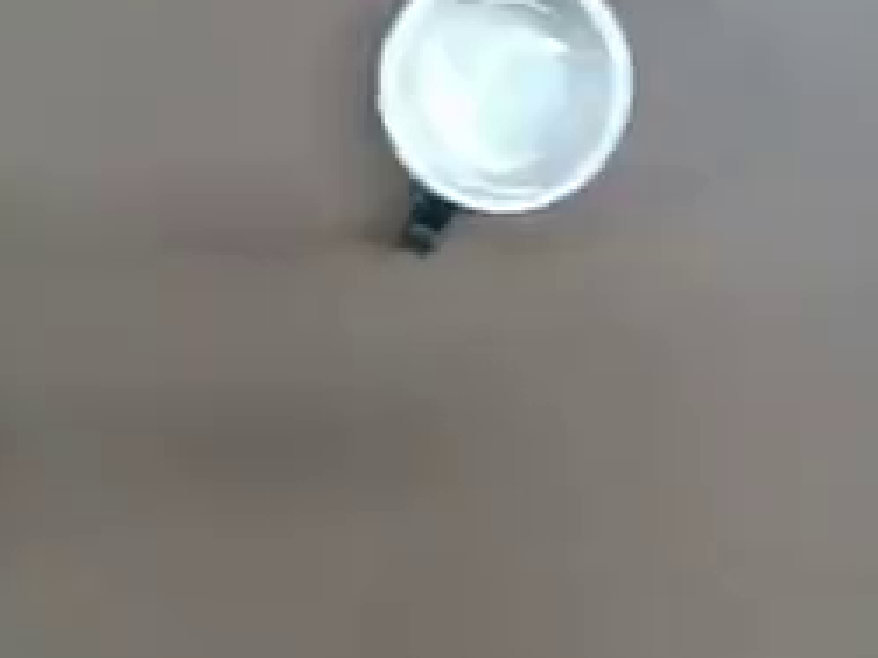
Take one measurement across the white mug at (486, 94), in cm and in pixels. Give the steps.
Real size ~ 10.1 cm
Edges: (379, 121), (630, 58)
Apparent size = sqrt((630 - 379)**2 + (121 - 58)**2) = 259 px
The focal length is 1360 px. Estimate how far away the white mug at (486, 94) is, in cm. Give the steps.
Distance = focal length * real size / apparent size = 1360 * 10.1 / 259 = 53.0 cm
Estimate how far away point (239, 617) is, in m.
0.658
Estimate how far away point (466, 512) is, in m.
0.636
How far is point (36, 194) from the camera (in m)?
0.628
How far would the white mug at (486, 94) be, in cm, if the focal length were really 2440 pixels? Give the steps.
Distance = focal length * real size / apparent size = 2440 * 10.1 / 259 = 95.2 cm
